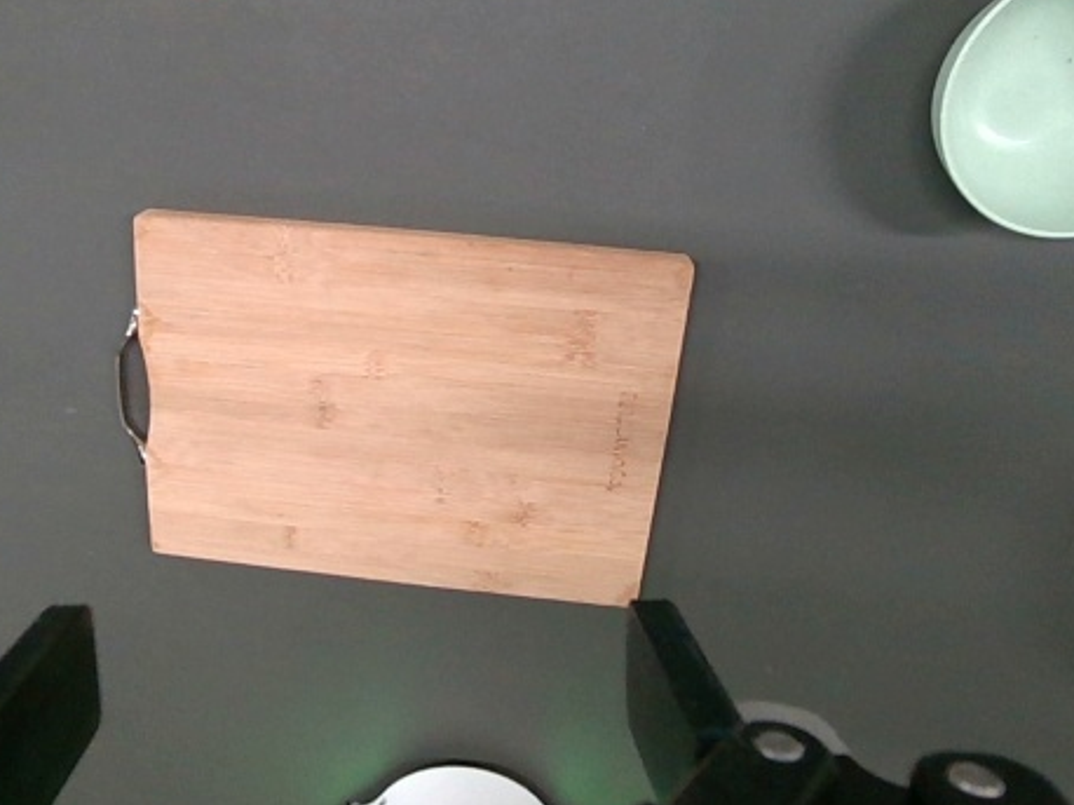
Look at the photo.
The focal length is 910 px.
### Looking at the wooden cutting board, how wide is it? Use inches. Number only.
13

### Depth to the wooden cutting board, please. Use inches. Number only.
22

